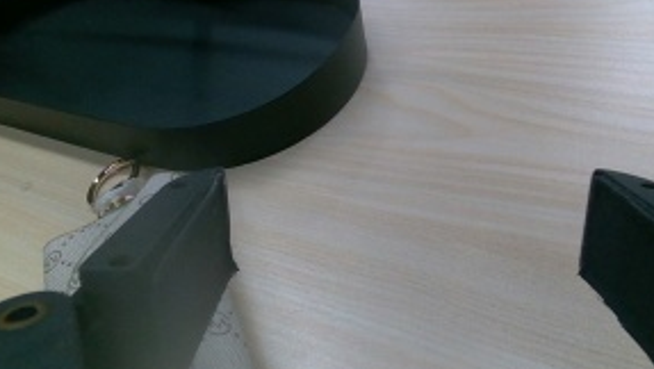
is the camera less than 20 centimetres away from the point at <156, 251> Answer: Yep.
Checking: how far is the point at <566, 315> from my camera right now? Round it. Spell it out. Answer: Sixteen centimetres.
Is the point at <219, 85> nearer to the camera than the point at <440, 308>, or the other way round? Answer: The point at <440, 308>.
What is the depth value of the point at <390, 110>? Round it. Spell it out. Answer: Twenty-four centimetres.
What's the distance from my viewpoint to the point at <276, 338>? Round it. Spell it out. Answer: Eighteen centimetres.
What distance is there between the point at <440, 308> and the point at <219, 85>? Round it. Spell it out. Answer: Eighteen centimetres.
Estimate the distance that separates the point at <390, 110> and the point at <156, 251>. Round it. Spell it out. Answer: Nineteen centimetres.
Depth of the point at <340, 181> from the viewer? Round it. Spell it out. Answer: Twenty-two centimetres.
